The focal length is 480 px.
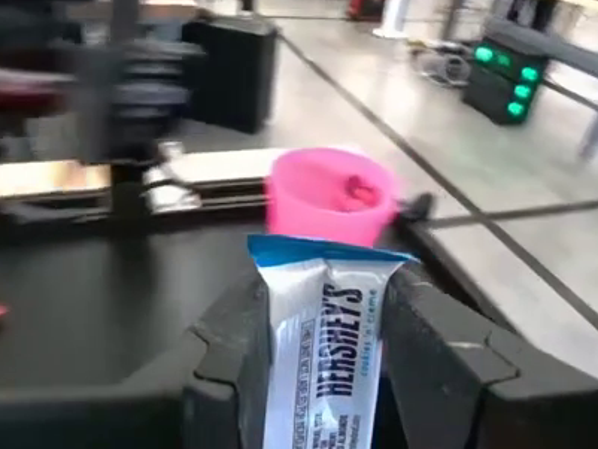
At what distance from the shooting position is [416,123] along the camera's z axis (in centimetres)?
319.2

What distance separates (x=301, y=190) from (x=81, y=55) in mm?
394

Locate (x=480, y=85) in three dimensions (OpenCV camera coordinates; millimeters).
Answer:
(1262, -967, 3427)

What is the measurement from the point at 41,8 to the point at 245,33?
2.385 meters

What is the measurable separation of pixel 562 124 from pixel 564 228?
1.436 m

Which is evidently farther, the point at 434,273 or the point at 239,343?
the point at 434,273

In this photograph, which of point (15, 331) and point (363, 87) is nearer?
point (15, 331)

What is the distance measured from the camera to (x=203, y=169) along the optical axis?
745 mm

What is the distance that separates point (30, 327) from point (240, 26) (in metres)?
2.337

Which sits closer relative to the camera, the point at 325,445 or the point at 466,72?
the point at 325,445

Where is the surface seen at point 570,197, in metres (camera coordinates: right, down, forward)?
(1.419, -0.141, 2.608)

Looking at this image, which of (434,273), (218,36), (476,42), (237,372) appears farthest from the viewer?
(476,42)

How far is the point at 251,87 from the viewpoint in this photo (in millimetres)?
2598

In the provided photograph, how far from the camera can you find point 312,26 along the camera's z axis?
489.3cm

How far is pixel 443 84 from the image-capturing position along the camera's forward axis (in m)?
3.888

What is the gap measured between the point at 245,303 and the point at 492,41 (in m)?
3.701

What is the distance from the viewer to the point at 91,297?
0.511m

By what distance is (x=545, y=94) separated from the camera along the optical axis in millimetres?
3856

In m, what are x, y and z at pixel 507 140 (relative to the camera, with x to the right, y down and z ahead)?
(1.315, -0.529, 3.126)

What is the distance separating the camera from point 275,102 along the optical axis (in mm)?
3217

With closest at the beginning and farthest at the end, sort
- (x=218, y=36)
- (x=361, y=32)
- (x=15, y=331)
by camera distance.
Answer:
(x=15, y=331) < (x=218, y=36) < (x=361, y=32)

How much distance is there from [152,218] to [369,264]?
55.1 centimetres

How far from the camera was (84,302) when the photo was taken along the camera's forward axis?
1.653ft
